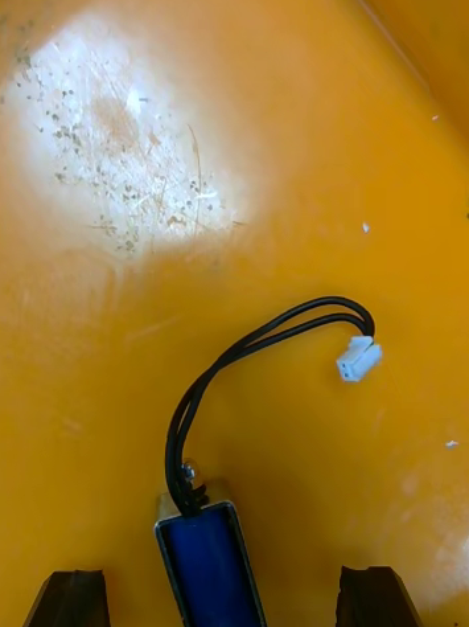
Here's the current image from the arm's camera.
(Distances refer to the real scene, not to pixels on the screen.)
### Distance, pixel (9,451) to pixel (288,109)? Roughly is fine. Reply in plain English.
The distance from pixel (9,451) to pixel (288,109) is 9 centimeters.

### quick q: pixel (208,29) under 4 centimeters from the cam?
no

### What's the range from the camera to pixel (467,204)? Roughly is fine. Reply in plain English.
Pixel (467,204) has a depth from the camera of 11 centimeters.

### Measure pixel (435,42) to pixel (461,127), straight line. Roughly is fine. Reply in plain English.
The direct distance between pixel (435,42) and pixel (461,127) works out to 2 centimeters.

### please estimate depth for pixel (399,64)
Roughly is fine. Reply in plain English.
Pixel (399,64) is at a depth of 11 centimeters.

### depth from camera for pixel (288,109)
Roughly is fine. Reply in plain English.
The camera sees pixel (288,109) at a depth of 11 centimeters.

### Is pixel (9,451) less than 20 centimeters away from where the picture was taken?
yes

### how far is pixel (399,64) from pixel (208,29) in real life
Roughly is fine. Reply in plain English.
Straight-line distance, pixel (208,29) to pixel (399,64): 4 centimeters.

